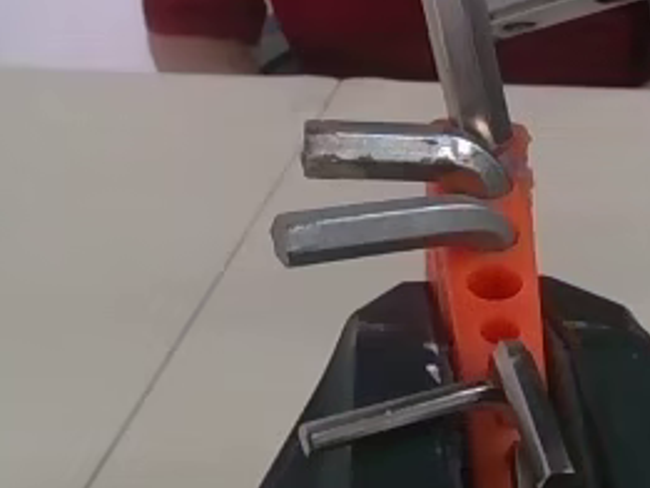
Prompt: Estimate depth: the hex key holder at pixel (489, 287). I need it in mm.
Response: 80 millimetres

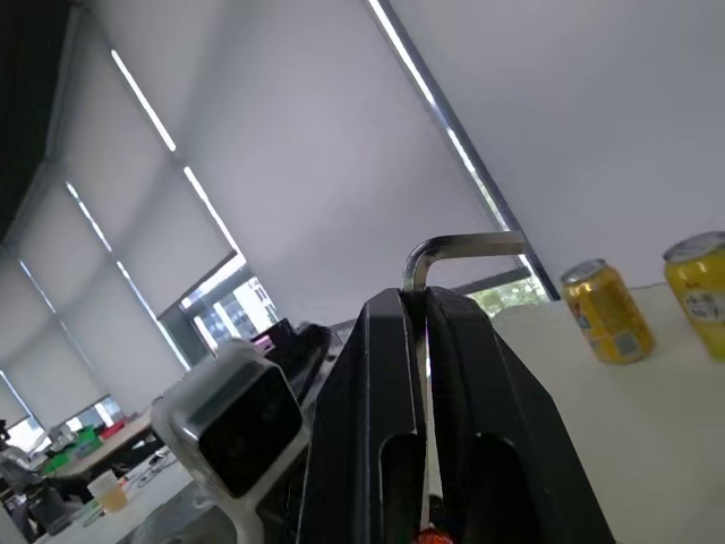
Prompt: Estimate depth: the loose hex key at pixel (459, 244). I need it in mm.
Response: 99 millimetres

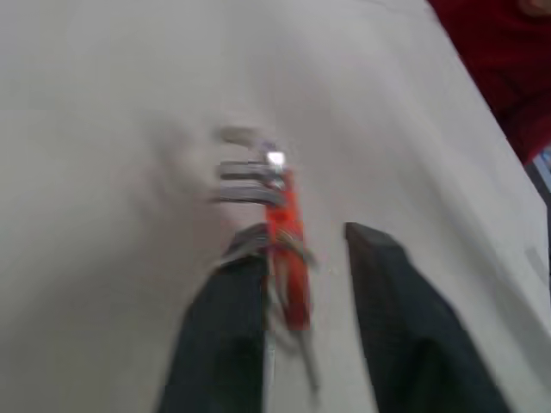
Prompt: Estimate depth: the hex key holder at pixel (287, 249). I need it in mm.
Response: 90 millimetres

